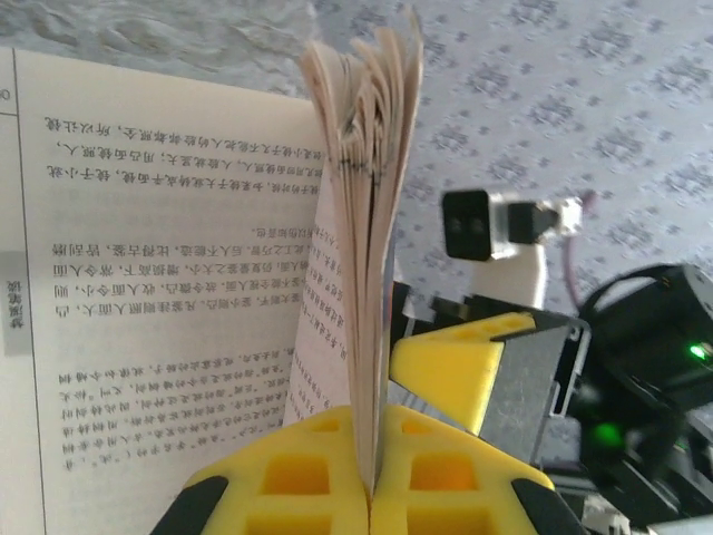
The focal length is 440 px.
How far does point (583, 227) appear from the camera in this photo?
0.574 meters

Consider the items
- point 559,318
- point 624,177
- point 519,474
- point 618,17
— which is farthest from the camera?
point 624,177

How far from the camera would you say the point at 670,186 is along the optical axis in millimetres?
511

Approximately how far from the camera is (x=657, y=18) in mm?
446

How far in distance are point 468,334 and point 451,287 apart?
0.539 m

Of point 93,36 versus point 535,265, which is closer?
point 535,265

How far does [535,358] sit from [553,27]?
1.525 feet

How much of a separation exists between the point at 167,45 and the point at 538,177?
0.450 metres

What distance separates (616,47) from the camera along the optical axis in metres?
0.471

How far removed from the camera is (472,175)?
0.602 meters

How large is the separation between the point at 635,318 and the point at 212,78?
36.2cm

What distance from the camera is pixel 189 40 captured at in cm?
35.7

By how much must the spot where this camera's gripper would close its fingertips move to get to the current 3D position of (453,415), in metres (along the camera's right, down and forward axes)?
(0.032, 0.018, 0.065)

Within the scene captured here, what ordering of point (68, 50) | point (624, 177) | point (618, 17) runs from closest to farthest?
point (68, 50) → point (618, 17) → point (624, 177)

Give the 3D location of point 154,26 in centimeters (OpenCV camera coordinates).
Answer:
(-15.8, -18.4, 32.9)

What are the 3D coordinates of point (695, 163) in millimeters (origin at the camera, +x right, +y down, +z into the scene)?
(379, -119, 491)

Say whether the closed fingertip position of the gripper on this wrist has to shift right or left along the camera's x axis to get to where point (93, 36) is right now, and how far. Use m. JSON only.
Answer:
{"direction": "left", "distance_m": 0.181}

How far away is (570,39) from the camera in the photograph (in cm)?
48.4

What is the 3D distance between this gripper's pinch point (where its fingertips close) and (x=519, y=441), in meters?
0.102

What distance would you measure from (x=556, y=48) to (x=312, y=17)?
284mm

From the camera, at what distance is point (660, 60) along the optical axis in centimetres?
46.1

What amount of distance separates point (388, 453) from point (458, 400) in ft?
0.310

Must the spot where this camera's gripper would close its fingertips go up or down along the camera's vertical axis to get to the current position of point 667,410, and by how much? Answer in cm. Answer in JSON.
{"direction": "down", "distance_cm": 4.3}

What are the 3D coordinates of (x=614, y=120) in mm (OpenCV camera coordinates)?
(294, -171, 504)

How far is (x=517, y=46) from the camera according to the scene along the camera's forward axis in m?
0.508

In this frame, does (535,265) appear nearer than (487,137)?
Yes

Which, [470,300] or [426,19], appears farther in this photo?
[426,19]
